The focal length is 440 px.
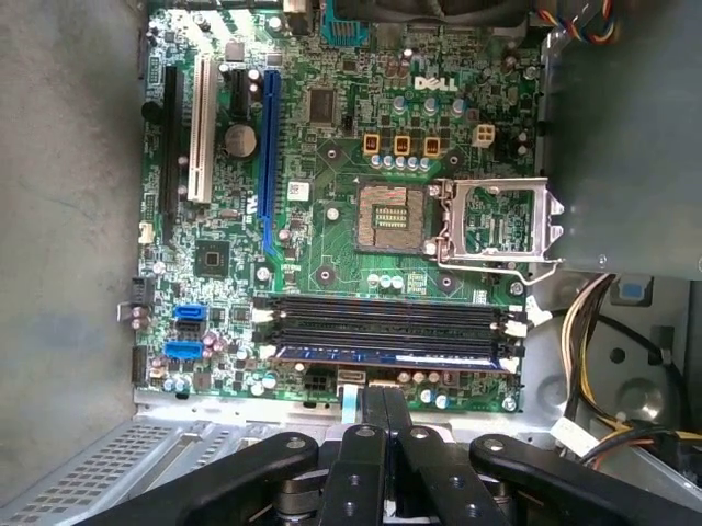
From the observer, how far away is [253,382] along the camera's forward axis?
0.902ft

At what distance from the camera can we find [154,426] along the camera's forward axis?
0.270 metres

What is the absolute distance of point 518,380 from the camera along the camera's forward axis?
267 mm

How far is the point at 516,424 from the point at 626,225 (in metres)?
0.154

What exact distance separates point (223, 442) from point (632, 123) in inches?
10.38

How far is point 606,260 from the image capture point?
0.646ft

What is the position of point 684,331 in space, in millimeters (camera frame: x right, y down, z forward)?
(213, 41, 274)

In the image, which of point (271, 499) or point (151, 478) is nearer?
point (271, 499)

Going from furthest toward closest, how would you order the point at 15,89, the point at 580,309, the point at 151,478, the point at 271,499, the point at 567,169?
the point at 580,309
the point at 567,169
the point at 151,478
the point at 15,89
the point at 271,499

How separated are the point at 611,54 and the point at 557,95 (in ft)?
0.187

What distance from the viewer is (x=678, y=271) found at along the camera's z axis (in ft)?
0.495

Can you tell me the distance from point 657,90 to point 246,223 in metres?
0.217

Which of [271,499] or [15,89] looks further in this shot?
[15,89]

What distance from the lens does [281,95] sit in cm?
27.0

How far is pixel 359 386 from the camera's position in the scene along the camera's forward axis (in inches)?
10.40

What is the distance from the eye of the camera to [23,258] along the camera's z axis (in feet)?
0.627

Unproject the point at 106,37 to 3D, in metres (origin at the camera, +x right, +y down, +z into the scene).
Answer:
(-0.136, -0.128, 0.239)

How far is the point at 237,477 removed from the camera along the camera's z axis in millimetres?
93

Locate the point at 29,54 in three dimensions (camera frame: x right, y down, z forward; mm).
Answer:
(-142, -94, 188)

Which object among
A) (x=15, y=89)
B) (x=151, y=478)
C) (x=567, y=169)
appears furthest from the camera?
(x=567, y=169)

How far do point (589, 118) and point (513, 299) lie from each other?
10.9 cm

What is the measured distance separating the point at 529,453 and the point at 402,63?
0.233m

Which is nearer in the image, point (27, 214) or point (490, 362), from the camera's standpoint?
point (27, 214)
